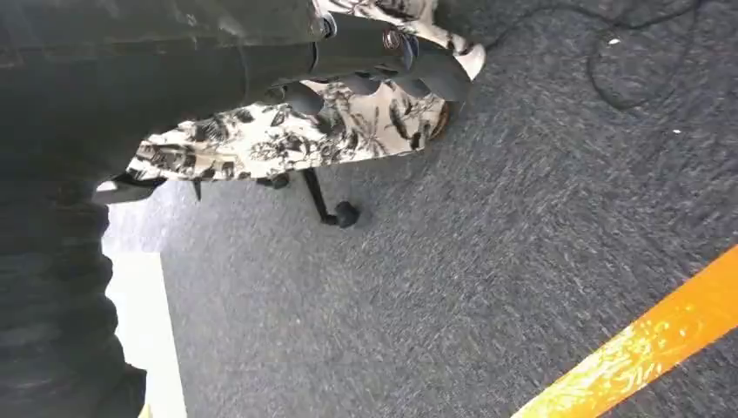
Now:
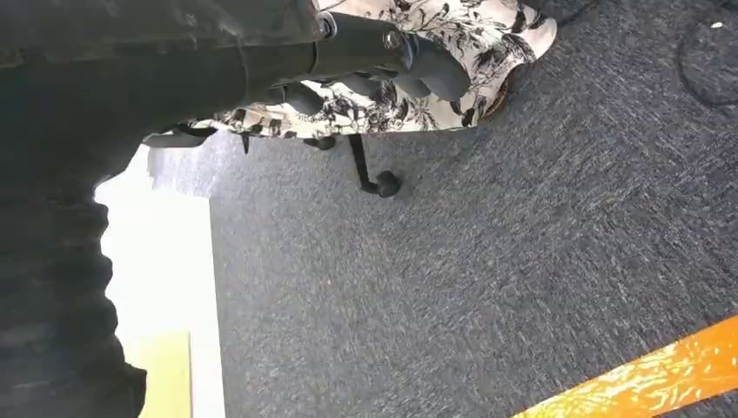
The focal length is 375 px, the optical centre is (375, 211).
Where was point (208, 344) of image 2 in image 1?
[173, 411]
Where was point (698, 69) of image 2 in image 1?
[606, 79]
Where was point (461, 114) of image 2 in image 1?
[408, 139]
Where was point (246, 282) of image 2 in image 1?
[209, 336]
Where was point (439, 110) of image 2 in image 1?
[387, 136]
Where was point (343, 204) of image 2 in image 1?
[304, 240]
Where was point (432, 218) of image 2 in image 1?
[394, 241]
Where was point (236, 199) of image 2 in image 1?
[189, 251]
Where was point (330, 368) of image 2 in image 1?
[310, 412]
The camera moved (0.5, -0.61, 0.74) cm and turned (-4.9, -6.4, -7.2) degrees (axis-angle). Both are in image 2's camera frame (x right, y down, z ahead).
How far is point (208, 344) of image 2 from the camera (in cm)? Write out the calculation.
Match in image 1: (173, 411)
Lens distortion: small
Without the rotation = (173, 411) rotated by (4.9, 6.4, 7.2) degrees = (211, 341)
Parallax in x = 211 - 208 = 3 px, too small to triangulate
Estimated depth ≈ 136.1 cm
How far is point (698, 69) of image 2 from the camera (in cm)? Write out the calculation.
Match in image 1: (606, 79)
Lens distortion: small
Without the rotation = (606, 79) rotated by (4.9, 6.4, 7.2) degrees = (697, 66)
Parallax in y = 66 - 69 = -3 px, too small to triangulate
Estimated depth ≈ 37.8 cm
